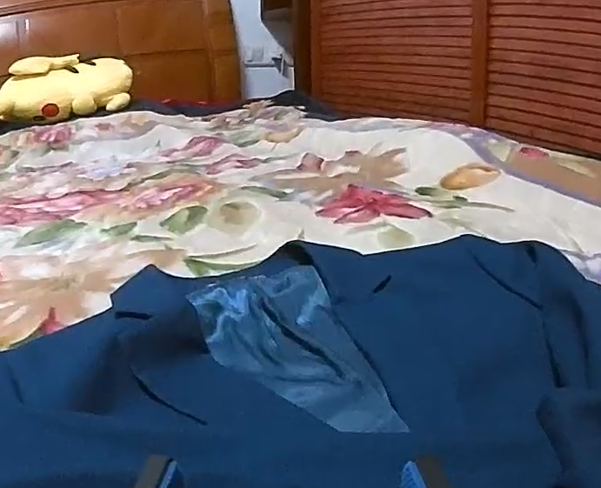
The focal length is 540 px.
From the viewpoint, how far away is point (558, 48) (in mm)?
905

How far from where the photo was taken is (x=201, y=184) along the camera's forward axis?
0.81 metres

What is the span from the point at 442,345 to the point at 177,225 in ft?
1.20

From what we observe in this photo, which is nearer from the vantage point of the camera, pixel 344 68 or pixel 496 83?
pixel 496 83

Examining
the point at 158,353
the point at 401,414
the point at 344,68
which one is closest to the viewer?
the point at 401,414

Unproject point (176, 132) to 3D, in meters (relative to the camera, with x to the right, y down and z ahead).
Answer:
(-0.306, -0.284, 1.296)

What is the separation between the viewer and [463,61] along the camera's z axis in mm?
1128

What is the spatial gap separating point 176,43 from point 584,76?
4.390 ft

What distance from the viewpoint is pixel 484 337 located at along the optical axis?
335 mm

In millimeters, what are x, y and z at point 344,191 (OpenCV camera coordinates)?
(58, -70, 709)

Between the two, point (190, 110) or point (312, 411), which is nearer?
point (312, 411)

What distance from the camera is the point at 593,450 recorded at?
0.554 ft

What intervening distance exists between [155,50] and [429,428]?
1.73 m

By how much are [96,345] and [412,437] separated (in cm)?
19.0

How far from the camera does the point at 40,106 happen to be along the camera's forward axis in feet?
4.39

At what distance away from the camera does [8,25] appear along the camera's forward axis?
1452 mm

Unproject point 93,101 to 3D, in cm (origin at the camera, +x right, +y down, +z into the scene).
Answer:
(-58.2, -42.4, 141.7)

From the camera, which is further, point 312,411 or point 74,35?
point 74,35

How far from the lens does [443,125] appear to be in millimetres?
890

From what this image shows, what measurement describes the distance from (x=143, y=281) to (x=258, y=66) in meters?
1.83

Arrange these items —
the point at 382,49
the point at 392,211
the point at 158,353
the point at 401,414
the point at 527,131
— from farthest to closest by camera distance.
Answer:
1. the point at 382,49
2. the point at 527,131
3. the point at 392,211
4. the point at 158,353
5. the point at 401,414

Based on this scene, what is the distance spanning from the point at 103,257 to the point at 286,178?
0.35 meters

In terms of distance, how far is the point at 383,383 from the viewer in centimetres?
29.8
